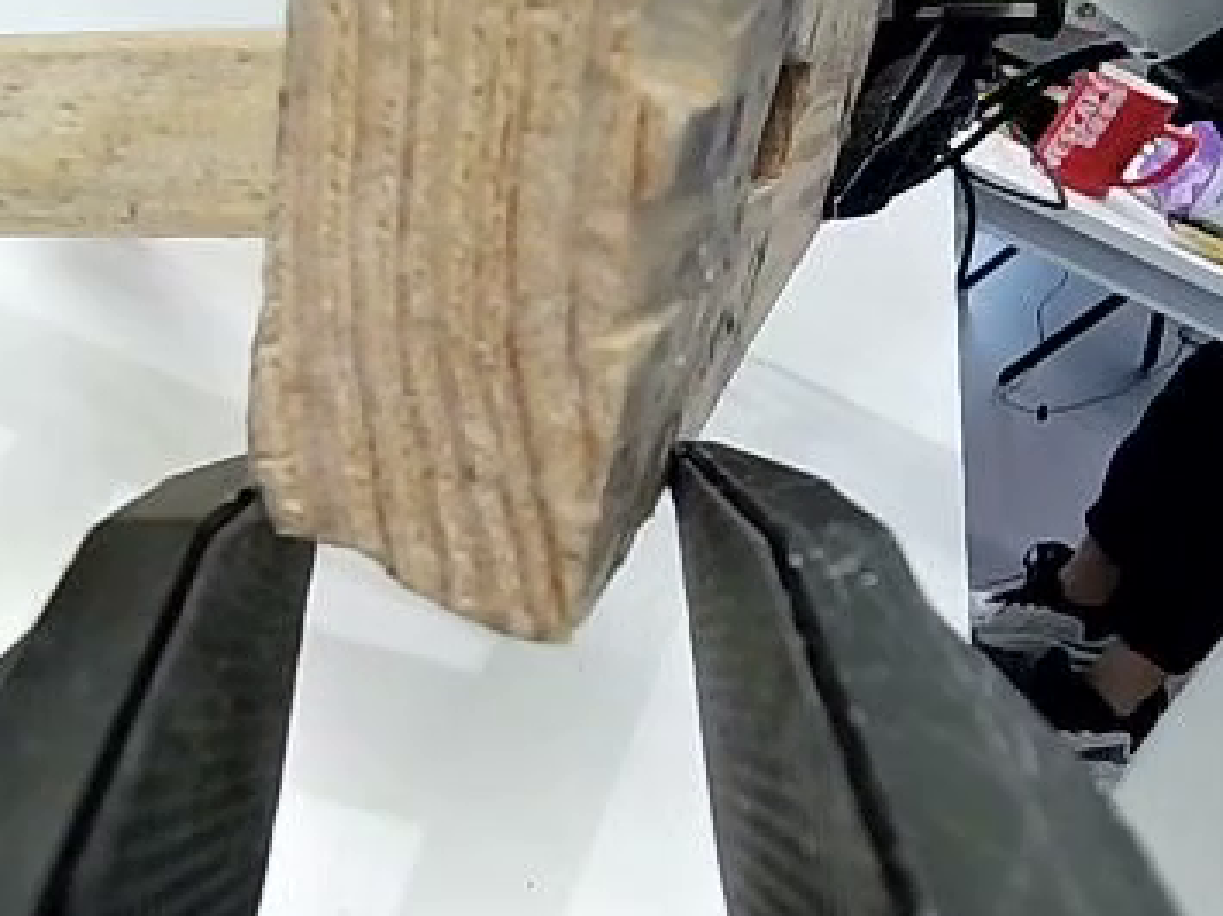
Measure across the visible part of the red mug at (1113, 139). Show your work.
Real size ≈ 11.9 cm
Edge pixels: (1059, 112), (1176, 170)
Apparent size = sqrt((1176 - 1059)^2 + (170 - 112)^2) = 131 px
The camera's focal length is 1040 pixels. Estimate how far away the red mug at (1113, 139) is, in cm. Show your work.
Depth = focal length * real size / apparent size = 1040 * 11.9 / 131 = 94.5 cm
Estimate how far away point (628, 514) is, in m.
0.09
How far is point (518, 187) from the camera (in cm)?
7.2
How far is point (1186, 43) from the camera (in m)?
0.33
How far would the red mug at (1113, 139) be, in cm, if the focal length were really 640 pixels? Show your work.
Depth = focal length * real size / apparent size = 640 * 11.9 / 131 = 58.1 cm
